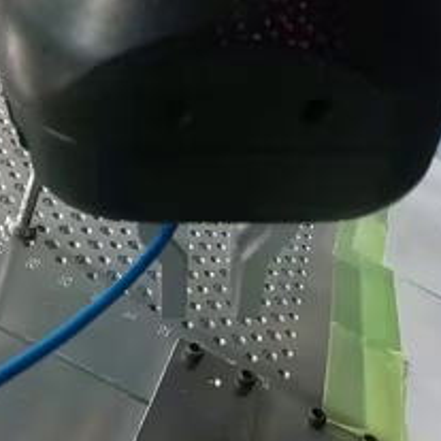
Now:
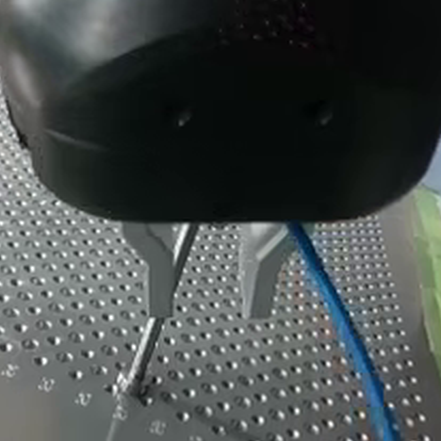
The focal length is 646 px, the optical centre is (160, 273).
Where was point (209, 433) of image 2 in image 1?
[82, 276]
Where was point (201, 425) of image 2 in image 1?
[76, 269]
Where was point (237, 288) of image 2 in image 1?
hidden
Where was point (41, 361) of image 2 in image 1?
out of view
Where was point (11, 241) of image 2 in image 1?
out of view
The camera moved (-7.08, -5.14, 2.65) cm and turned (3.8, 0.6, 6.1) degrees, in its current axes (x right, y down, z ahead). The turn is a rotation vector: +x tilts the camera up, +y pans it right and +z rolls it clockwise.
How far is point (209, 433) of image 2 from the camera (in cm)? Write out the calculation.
Same point in image 1: (82, 276)
Lens distortion: small
Corrected for the turn = (82, 276) rotated by (-3.8, -0.6, -6.1) degrees = (78, 328)
Shift in x = 78 - 209 = -131 px
Pixels from centre = 78 - 160 = -82 px
Depth = (focal length · move right - pixels from centre · move ahead) / shift = (646 · (-7.08) - (-82) · 2.65) / (-131) = (-4573.68 - (-217.3)) / (-131) = -4356.38 / (-131) = 33.3 cm
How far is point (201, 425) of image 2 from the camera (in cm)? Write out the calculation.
Same point in image 1: (76, 269)
Lens distortion: small
Corrected for the turn = (76, 269) rotated by (-3.8, -0.6, -6.1) degrees = (71, 321)
Shift in x = 71 - 201 = -130 px
Pixels from centre = 71 - 160 = -89 px
Depth = (focal length · move right - pixels from centre · move ahead) / shift = (646 · (-7.08) - (-89) · 2.65) / (-130) = (-4573.68 - (-235.85)) / (-130) = -4337.83 / (-130) = 33.4 cm
